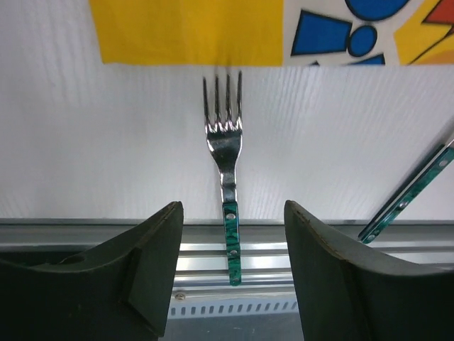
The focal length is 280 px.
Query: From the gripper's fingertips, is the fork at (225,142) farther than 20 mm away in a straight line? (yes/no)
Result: Yes.
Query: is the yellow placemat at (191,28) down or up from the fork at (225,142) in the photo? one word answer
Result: Up.
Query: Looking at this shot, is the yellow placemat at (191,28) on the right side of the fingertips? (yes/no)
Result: No.
